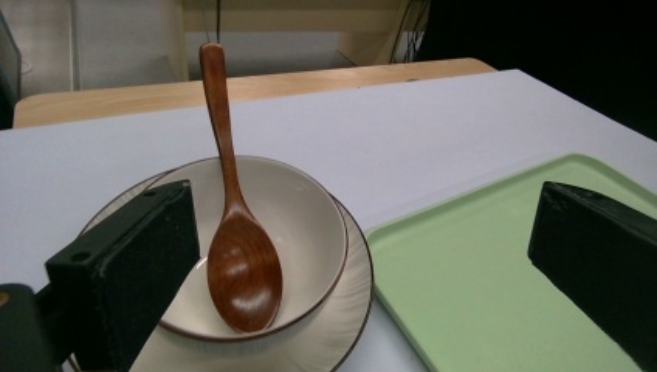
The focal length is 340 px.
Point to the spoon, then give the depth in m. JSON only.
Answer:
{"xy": [240, 268], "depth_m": 0.188}

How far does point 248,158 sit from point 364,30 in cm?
179.4

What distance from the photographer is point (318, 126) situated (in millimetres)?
392

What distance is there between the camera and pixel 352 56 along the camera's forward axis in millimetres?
2294

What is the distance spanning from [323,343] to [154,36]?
7.596 ft

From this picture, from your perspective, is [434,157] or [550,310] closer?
[550,310]

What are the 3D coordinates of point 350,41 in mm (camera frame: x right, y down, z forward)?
(151, -988, 2282)

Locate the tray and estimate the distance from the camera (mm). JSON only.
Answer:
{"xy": [495, 262], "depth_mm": 283}

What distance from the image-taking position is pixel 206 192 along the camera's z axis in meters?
0.209

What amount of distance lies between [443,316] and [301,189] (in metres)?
0.137

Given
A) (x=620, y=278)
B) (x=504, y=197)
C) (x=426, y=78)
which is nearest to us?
(x=620, y=278)

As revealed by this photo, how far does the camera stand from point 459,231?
0.303m

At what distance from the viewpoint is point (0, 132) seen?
0.300 meters

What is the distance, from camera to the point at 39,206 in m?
0.252

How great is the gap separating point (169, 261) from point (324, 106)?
37.4 cm

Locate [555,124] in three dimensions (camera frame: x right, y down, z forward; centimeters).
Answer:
(34.7, -9.4, 51.2)

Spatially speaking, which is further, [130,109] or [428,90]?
[428,90]

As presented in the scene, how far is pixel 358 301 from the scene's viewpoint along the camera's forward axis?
0.209 metres

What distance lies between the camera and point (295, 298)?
0.213 metres
